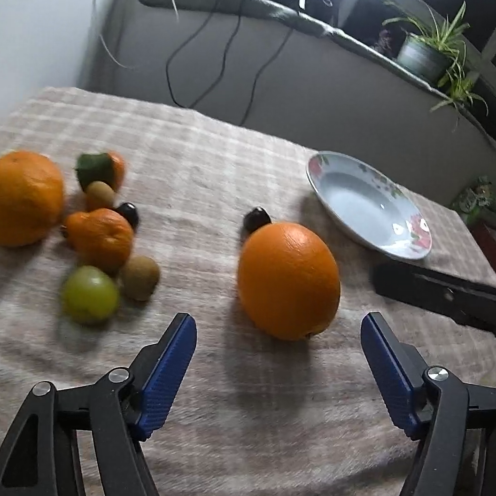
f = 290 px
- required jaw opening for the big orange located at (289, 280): 6 centimetres.
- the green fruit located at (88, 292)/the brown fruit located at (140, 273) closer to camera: The green fruit.
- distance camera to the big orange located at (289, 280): 15 centimetres.
